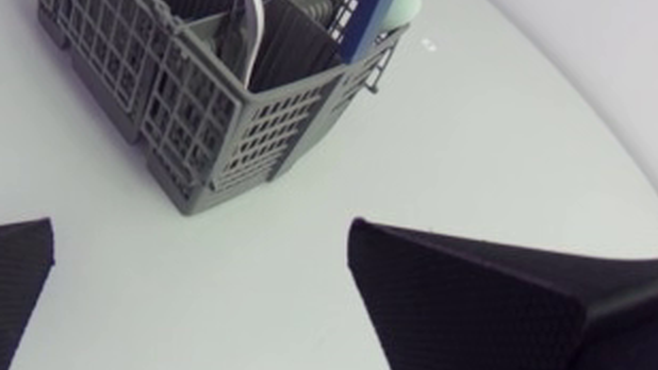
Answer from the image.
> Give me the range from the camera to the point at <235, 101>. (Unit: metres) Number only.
0.207
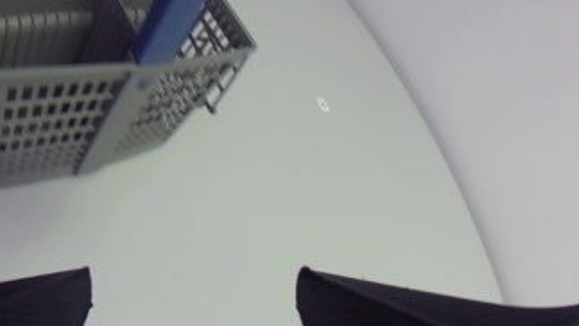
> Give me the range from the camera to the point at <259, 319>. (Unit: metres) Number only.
0.281
